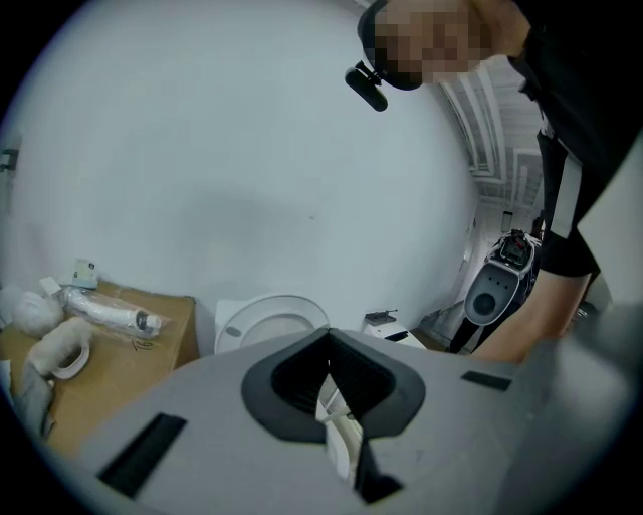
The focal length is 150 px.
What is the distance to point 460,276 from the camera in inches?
91.34

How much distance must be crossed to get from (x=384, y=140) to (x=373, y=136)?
8.3 cm

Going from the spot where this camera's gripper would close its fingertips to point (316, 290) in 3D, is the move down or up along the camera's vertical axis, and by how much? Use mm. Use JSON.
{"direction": "down", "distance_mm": 109}

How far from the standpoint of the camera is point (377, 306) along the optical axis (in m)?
1.01

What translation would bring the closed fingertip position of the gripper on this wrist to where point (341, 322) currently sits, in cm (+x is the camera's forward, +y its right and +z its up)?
(75.8, 10.1, -34.7)

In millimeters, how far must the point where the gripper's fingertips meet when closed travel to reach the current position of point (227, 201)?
511

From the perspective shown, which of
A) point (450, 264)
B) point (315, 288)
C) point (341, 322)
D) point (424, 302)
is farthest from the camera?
point (450, 264)

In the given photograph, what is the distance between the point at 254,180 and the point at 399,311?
4.629 ft

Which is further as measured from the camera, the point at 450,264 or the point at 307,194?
the point at 450,264

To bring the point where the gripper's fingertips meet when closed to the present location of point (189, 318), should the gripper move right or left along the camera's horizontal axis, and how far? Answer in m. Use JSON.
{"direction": "left", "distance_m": 0.429}

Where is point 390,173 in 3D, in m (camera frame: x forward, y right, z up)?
(0.729, 0.367, 0.450)

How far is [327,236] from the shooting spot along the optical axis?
25.73 inches

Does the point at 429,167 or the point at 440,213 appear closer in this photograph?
the point at 429,167

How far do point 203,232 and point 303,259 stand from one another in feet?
1.27

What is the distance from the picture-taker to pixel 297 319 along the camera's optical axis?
0.42 m

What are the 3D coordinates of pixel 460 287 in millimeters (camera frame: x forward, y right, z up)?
(2652, 3053, -692)

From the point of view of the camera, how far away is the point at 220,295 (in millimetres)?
500

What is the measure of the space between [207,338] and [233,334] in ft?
1.19

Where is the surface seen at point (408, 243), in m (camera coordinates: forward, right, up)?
(0.986, 0.602, 0.086)

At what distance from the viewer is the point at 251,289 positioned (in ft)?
1.82

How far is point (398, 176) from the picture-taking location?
2.506 feet

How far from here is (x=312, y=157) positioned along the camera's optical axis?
1.713 ft

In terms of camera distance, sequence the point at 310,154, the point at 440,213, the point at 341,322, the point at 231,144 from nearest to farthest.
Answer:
the point at 231,144 < the point at 310,154 < the point at 341,322 < the point at 440,213

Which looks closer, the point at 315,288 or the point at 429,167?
the point at 315,288

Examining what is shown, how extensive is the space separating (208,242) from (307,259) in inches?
15.03

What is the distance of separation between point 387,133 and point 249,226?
83.2cm

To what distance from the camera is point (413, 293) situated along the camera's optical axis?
1271mm
